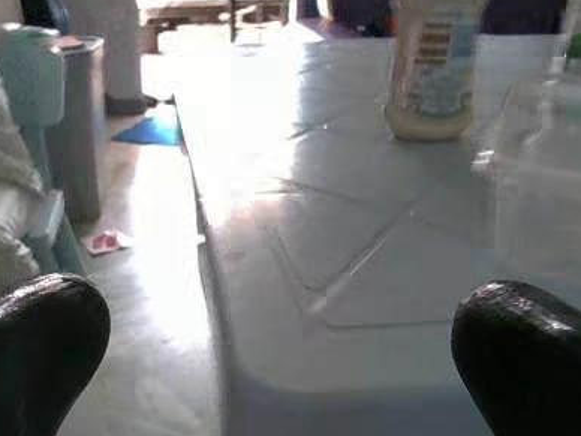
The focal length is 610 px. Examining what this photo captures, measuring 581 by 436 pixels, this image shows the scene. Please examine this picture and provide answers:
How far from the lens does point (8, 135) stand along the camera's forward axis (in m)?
1.136

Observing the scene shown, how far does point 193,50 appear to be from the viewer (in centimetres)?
82.5

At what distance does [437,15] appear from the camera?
404mm

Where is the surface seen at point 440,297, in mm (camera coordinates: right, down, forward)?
(58, 31, 240)

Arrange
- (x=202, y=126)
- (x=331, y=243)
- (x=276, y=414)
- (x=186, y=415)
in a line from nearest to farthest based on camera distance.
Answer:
1. (x=276, y=414)
2. (x=331, y=243)
3. (x=202, y=126)
4. (x=186, y=415)

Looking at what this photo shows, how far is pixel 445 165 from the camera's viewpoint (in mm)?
389

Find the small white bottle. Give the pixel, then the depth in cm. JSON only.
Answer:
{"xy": [436, 39], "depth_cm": 40.9}

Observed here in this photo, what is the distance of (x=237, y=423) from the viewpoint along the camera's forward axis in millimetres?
192

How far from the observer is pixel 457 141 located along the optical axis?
43.7 centimetres

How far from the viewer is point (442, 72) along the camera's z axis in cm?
41.6

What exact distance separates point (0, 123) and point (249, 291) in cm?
103.8

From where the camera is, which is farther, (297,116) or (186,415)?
(186,415)

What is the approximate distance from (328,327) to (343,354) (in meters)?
0.017

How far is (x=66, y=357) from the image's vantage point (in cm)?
8.7

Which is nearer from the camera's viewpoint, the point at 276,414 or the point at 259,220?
the point at 276,414

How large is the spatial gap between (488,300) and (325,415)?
0.099 m

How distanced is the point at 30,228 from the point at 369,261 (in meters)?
1.054

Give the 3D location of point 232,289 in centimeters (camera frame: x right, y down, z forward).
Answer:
(-2.3, 2.8, 23.8)
